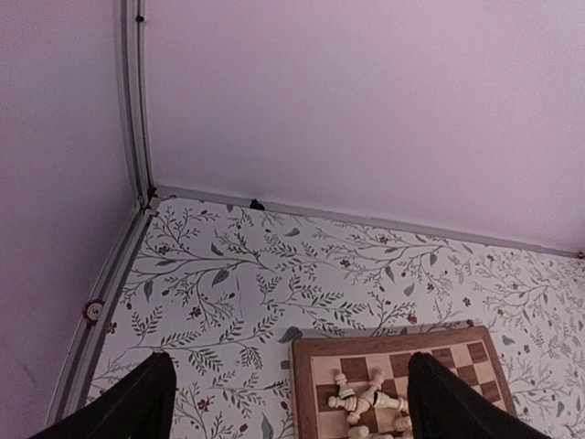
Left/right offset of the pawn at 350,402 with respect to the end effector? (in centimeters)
right by 6.0
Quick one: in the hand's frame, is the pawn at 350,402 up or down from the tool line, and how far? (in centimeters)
down by 19.7
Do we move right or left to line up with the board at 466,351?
right
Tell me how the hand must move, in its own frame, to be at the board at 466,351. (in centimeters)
right by 23.2, down by 22.2 and forward by 16.8
